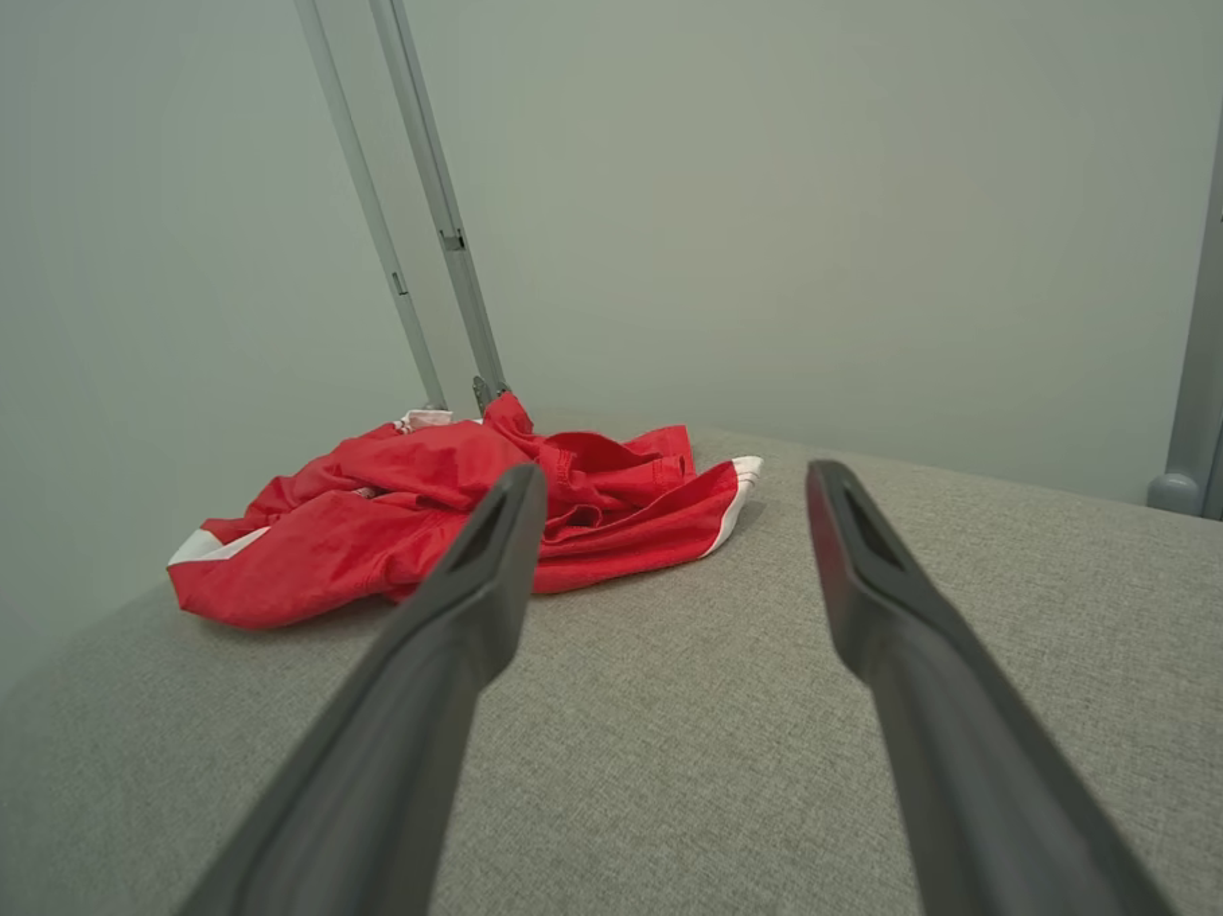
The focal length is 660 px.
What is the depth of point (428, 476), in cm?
38.3
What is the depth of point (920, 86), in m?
0.551
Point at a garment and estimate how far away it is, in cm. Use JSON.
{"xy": [345, 530], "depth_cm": 34.6}
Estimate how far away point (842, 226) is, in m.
0.641
